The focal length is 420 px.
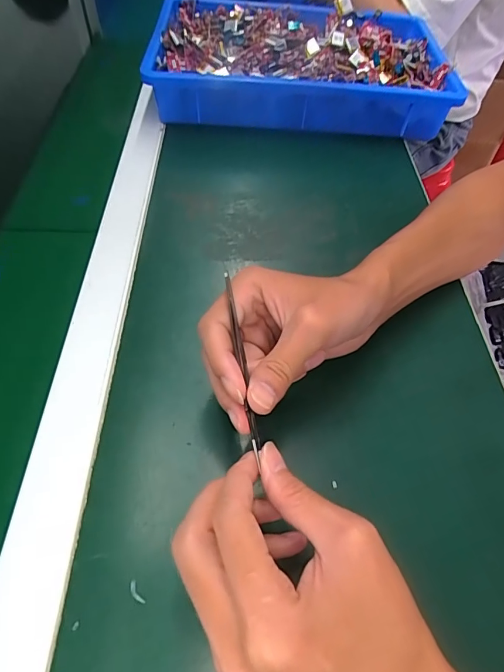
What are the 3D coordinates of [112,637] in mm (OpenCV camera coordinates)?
(-73, 157, 227)

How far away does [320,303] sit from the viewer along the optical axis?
25.5 centimetres

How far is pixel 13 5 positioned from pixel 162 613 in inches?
72.35

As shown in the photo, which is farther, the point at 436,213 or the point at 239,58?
the point at 239,58

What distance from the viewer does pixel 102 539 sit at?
25.3 cm

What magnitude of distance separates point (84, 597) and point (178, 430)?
10.4cm

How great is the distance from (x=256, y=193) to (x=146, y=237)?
12.9 centimetres

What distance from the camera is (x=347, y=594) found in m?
0.18

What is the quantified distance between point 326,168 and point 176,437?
35.7 cm

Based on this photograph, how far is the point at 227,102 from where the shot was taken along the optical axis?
1.555 ft

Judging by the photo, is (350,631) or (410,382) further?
(410,382)

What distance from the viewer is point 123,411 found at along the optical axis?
298 millimetres

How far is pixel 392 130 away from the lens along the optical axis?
1.667 feet

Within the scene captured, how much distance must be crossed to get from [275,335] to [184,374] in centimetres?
7.6

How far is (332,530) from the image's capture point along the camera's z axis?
0.20 metres

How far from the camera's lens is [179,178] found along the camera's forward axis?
45.6 centimetres

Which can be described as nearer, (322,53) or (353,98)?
(353,98)

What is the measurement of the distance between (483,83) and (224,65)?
61.4cm

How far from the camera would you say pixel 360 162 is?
49.4 cm

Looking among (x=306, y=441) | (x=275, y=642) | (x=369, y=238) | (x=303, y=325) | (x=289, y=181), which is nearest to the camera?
(x=275, y=642)

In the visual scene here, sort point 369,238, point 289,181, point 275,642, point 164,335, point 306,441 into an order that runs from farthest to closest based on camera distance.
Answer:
point 289,181, point 369,238, point 164,335, point 306,441, point 275,642

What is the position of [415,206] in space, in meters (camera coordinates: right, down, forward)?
(0.170, -0.136, 0.434)

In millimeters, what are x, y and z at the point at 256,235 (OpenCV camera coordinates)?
(4, -98, 407)
